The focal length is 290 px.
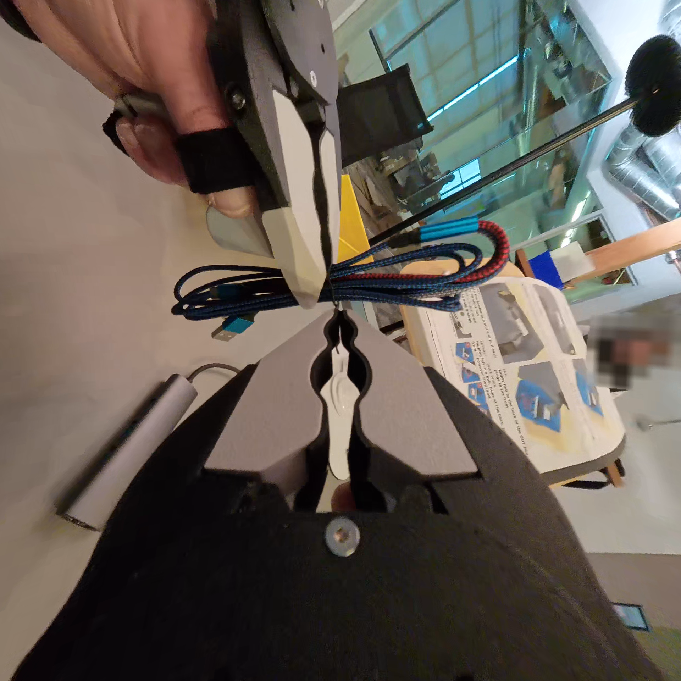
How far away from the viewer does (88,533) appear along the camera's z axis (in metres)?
0.18

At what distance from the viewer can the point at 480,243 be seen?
206.1 cm

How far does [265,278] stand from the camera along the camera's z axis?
174mm

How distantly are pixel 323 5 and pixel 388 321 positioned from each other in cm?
306.0

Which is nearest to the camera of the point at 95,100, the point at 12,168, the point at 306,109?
the point at 306,109

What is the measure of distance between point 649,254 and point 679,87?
1282 millimetres

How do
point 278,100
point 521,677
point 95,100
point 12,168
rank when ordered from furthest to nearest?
1. point 95,100
2. point 12,168
3. point 278,100
4. point 521,677

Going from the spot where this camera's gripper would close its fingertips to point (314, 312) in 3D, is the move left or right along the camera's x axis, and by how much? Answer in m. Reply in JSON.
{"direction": "left", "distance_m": 0.047}

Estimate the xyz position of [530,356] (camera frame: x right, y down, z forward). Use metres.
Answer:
(0.279, 0.024, 0.418)

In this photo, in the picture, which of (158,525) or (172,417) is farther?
(172,417)

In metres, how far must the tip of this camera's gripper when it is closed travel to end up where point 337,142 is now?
0.10

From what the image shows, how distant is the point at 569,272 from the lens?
144.5 centimetres

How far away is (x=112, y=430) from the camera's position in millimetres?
206

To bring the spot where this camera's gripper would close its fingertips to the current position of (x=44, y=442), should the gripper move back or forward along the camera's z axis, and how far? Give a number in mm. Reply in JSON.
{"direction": "forward", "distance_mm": 23}

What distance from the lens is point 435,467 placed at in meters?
0.07

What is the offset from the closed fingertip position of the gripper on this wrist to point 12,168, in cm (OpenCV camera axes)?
(-23.7, -10.9, 5.3)

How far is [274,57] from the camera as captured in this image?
0.11 meters

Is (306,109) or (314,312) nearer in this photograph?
(306,109)

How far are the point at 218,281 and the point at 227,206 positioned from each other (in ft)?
0.22

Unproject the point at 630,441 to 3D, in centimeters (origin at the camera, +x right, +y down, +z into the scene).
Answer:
(345.2, 120.7, 340.5)

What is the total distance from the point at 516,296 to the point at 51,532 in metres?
0.56

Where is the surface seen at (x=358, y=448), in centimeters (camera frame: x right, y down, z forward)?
(0.5, 2.8, 7.5)

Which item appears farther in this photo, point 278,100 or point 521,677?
point 278,100

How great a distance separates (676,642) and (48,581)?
8344 mm

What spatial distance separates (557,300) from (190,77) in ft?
2.03

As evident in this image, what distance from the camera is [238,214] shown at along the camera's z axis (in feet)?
0.43

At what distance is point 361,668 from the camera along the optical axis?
0.121ft
